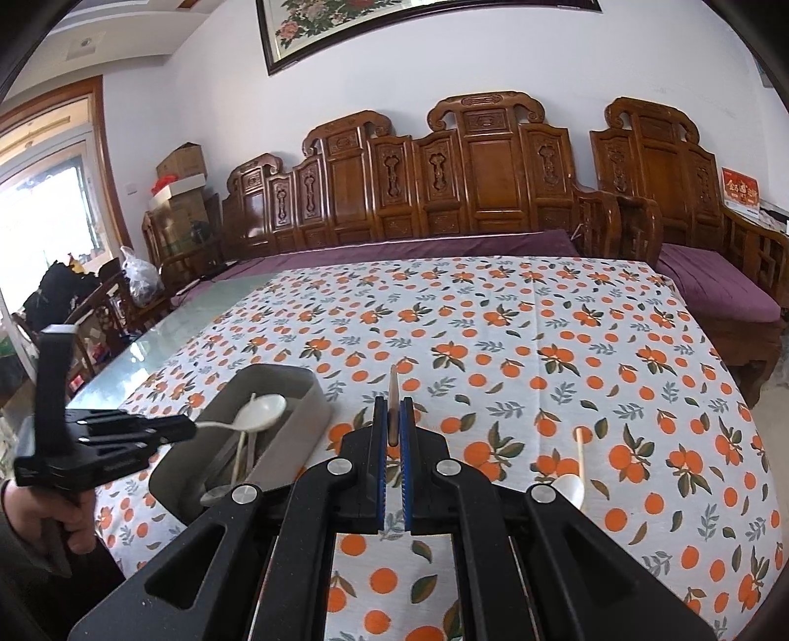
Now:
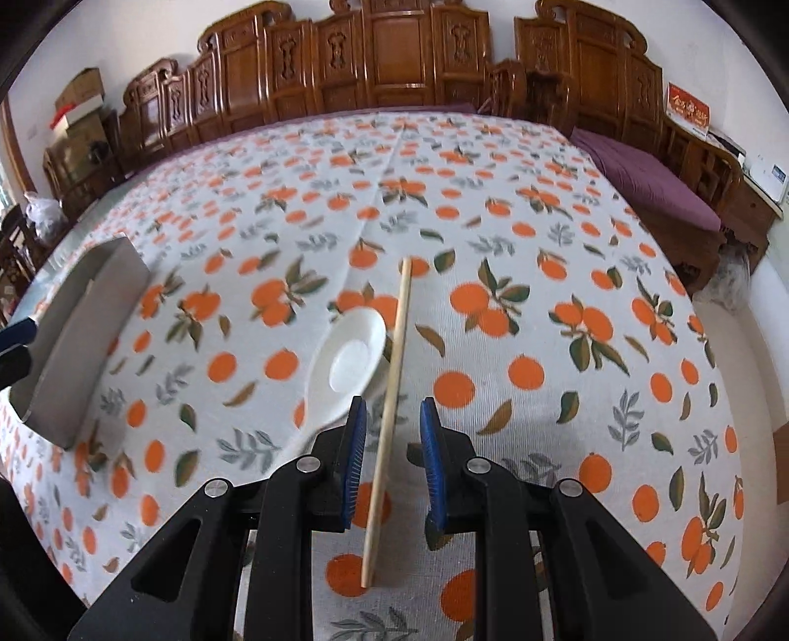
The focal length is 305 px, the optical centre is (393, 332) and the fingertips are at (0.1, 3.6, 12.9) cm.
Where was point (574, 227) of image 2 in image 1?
[677, 382]
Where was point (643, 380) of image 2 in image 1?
[720, 494]
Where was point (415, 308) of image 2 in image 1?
[589, 467]
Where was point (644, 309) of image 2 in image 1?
[722, 442]
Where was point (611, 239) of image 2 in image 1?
[702, 387]
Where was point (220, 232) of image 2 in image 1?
[402, 381]
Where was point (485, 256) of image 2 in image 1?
[625, 421]
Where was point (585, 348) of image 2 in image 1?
[686, 481]
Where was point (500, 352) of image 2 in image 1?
[640, 492]
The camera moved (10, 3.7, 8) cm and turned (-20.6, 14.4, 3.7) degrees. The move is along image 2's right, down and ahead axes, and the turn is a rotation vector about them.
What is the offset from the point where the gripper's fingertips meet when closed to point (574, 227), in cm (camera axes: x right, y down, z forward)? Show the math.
Same point in image 1: (677, 382)
Lens distortion: too large to triangulate
Depth ≈ 23.2 cm
Right of the camera ≈ 16.7 cm
Down from the camera ≈ -9.7 cm
From the fingertips = (right, down, depth) - fingertips = (16.7, -9.7, 23.2) - (0.1, 3.6, 12.9) = (16.6, -13.3, 10.3) cm
Between the fingers? no
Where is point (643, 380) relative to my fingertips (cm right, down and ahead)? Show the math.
Same point in image 1: (720, 494)
Lens distortion: too large to triangulate
Depth ≈ 14.0 cm
Right of the camera ≈ 15.6 cm
Down from the camera ≈ 3.0 cm
From the fingertips = (right, down, depth) - fingertips = (15.6, 3.0, 14.0) - (0.1, 3.6, 12.9) = (15.5, -0.6, 1.1) cm
Between the fingers? no
